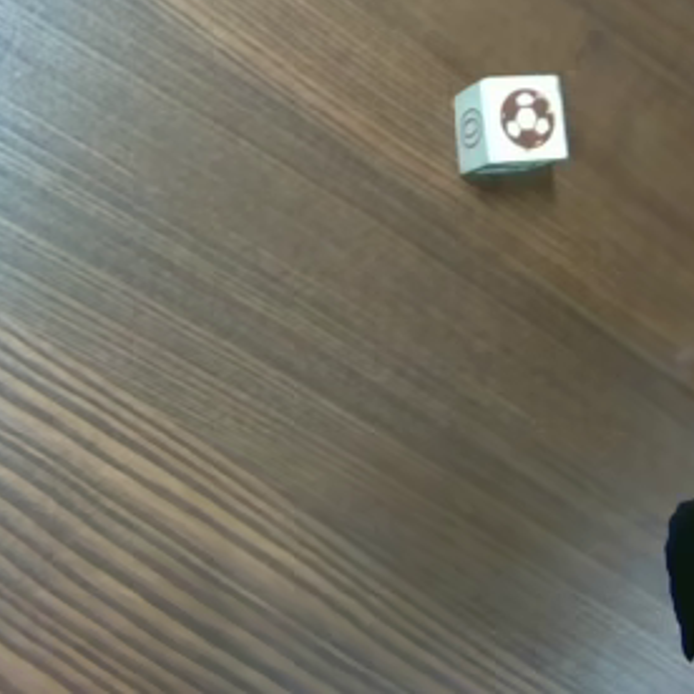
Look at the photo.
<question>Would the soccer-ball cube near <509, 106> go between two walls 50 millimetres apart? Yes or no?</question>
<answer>yes</answer>
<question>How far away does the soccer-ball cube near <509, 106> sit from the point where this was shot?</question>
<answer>285 millimetres from the camera.</answer>
